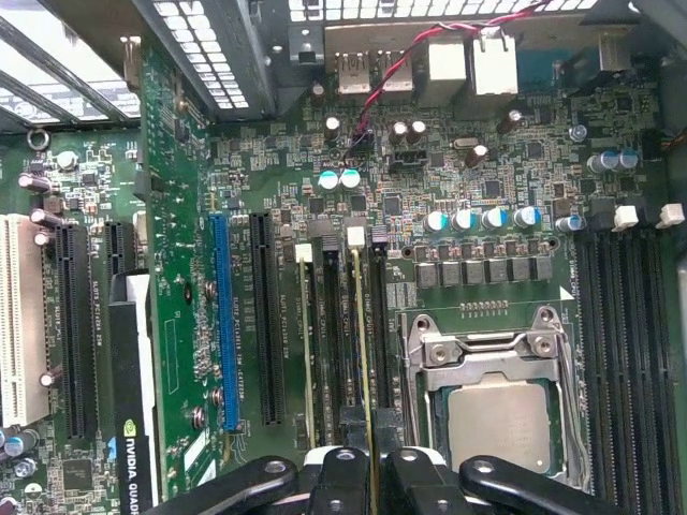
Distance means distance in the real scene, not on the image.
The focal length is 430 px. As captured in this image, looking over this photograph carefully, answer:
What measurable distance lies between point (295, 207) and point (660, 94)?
176 mm

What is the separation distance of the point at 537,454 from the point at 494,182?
12.0cm

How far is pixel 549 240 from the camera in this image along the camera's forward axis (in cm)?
19.1

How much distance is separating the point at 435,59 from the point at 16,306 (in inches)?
7.57

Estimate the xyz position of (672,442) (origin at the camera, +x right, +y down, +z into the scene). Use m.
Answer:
(0.148, 0.080, 0.188)

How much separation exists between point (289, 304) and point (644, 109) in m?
0.19

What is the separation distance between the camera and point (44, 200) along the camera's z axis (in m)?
0.18

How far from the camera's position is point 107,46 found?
0.12 metres

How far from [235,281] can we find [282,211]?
0.120ft

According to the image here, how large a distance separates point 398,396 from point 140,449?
0.11 m

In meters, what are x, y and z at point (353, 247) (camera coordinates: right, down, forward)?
(0.005, -0.007, 0.171)

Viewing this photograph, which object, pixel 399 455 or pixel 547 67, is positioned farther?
pixel 547 67

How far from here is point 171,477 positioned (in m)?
0.12

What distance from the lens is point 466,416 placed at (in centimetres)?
18.1

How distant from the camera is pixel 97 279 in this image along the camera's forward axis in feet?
0.60

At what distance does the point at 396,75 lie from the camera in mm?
175

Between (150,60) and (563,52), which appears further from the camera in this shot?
(563,52)

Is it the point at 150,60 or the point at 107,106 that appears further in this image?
the point at 107,106

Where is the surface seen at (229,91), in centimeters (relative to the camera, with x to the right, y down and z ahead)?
(-4.2, -6.5, 16.0)

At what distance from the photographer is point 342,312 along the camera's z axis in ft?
0.61

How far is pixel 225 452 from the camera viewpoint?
0.569 feet
